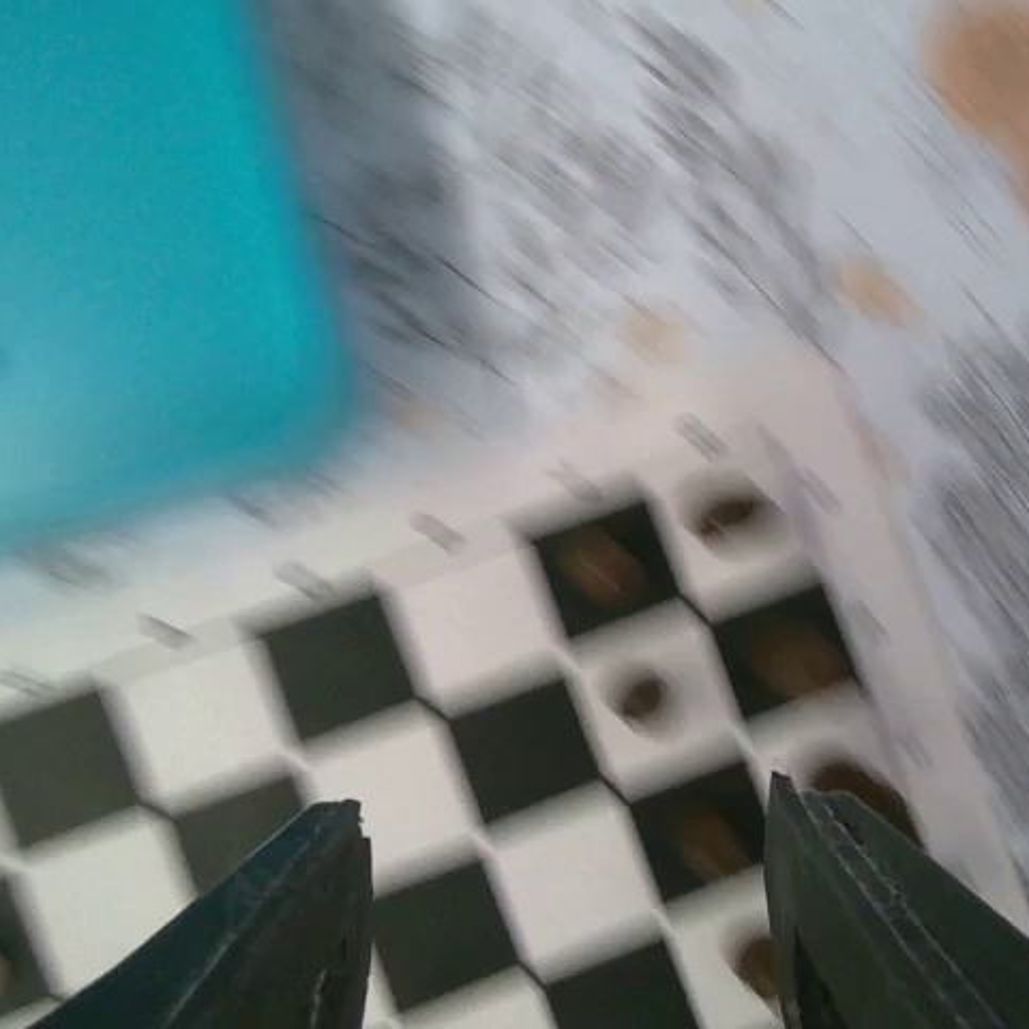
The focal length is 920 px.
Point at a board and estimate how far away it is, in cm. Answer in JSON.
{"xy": [605, 631], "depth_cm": 24.5}
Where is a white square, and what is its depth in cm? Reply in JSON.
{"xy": [106, 880], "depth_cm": 23.1}
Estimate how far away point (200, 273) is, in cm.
23.8
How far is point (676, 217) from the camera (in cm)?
25.2
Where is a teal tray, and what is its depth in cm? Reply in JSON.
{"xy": [24, 148], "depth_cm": 23.6}
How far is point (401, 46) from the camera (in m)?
0.25
